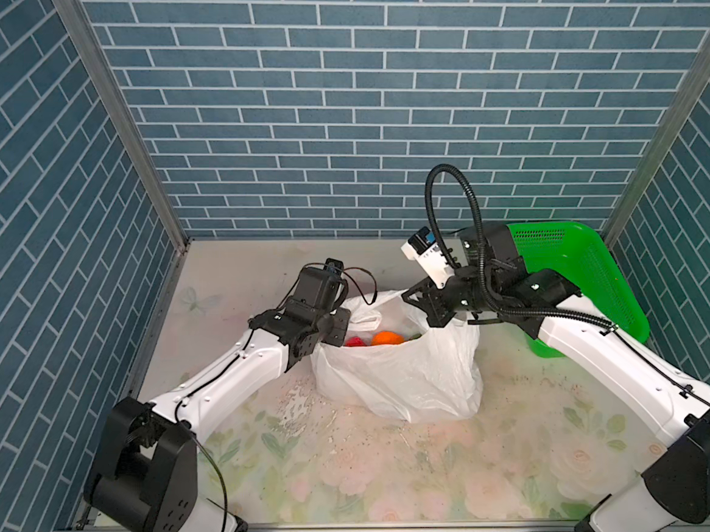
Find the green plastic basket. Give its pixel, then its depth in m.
(612, 295), 1.043 m
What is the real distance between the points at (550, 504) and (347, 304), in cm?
51.8
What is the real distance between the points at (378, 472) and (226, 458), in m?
0.29
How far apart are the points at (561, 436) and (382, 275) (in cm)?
55.8
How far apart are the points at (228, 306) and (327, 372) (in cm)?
40.1
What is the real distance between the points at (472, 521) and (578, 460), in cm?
24.2
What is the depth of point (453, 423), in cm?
91.1
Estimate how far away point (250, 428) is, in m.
0.90
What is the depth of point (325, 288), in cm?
68.2
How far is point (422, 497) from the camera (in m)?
0.82
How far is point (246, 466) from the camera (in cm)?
85.3
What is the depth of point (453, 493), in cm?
82.6
